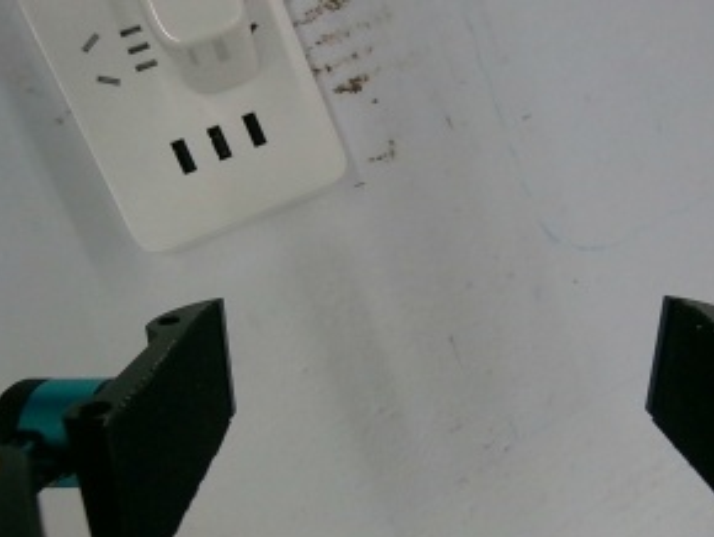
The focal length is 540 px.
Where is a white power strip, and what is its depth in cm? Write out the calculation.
Position in the image: (183, 72)
Edges: (82, 131), (298, 42)
Span in the image = sqrt((298 - 82)**2 + (131 - 42)**2) = 234 px
Actual span ~ 8.4 cm
Depth = focal length * actual span / span in the image = 540 * 8.4 / 234 = 19.4 cm
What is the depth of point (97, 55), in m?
0.187
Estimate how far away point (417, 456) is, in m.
0.254
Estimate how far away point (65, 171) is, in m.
0.213
